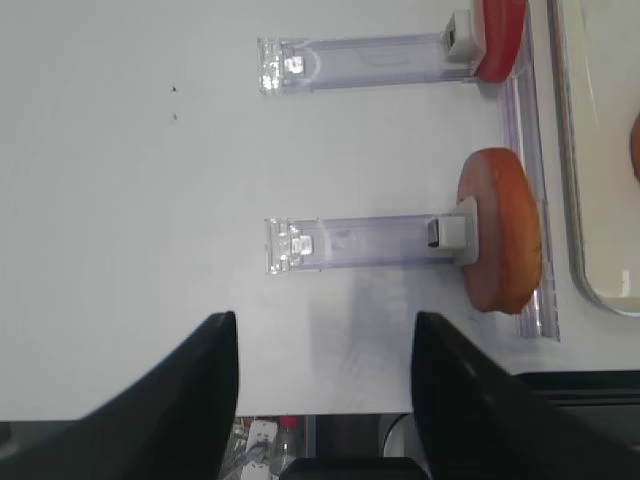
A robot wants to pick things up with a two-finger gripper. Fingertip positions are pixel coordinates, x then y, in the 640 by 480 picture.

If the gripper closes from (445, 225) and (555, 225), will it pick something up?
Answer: Yes

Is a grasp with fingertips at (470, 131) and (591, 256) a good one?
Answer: No

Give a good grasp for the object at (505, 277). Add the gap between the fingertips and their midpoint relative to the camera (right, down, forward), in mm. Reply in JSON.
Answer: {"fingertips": [[449, 150], [553, 288]], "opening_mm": 90, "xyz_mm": [94, 0, 259]}

